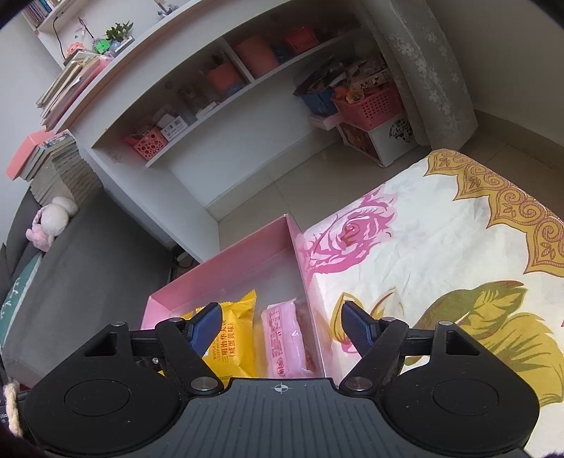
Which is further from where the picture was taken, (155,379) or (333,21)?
(333,21)

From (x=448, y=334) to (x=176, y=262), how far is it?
1.205m

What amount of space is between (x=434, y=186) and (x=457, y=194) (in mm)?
33

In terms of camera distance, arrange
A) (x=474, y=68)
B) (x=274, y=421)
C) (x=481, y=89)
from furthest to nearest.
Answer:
(x=481, y=89) → (x=474, y=68) → (x=274, y=421)

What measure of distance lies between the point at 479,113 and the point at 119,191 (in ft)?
4.640

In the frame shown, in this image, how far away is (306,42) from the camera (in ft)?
2.330

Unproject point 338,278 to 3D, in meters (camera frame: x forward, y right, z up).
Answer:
(0.264, 0.058, -0.035)

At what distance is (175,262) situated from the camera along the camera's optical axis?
1148mm

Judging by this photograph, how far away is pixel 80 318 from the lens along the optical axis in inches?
20.98

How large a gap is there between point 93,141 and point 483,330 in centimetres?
84.6

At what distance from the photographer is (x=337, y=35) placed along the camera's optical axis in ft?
2.307

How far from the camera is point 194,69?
781 millimetres

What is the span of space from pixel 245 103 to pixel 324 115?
0.318 meters

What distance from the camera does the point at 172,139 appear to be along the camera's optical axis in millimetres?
839

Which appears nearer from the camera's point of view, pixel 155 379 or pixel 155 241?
pixel 155 379

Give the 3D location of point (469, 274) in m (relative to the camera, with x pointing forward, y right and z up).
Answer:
(0.183, 0.160, -0.026)

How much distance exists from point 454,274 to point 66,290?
0.816m

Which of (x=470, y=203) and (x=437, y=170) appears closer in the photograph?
(x=470, y=203)

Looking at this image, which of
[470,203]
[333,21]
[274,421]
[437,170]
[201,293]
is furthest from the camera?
[333,21]

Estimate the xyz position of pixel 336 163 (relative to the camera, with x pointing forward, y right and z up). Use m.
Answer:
(1.026, 0.221, 0.331)

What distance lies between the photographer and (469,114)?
57.5 centimetres

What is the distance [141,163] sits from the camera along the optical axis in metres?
0.807

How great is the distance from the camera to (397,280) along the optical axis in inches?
8.78
